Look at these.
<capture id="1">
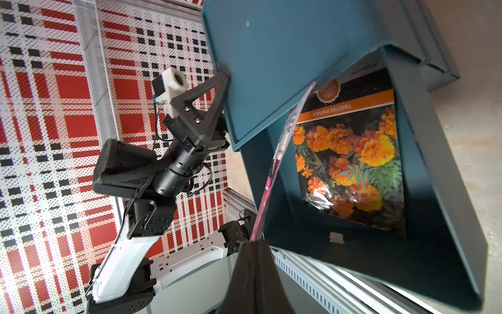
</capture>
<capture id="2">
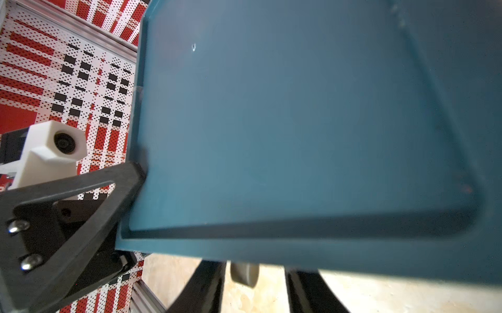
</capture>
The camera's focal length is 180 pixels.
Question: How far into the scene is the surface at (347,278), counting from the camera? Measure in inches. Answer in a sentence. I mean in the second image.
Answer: From where the picture was taken, the surface at (347,278) is about 8.8in away.

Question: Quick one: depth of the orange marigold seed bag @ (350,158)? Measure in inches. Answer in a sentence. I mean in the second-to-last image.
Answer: From the lens, the orange marigold seed bag @ (350,158) is about 6.9in away.

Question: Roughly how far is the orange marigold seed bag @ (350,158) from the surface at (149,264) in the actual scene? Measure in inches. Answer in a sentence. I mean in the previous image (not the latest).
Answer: The surface at (149,264) lies at a distance from the orange marigold seed bag @ (350,158) of about 20.3in.

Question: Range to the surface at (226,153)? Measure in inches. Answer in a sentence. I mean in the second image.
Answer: The surface at (226,153) sits 2.8in from the camera.

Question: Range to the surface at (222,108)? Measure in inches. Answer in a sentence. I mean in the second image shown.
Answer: Seen from the camera, the surface at (222,108) lies at a depth of 3.1in.

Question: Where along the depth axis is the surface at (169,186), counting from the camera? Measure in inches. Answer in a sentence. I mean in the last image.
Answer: Looking through the camera, the surface at (169,186) is about 3.9in away.

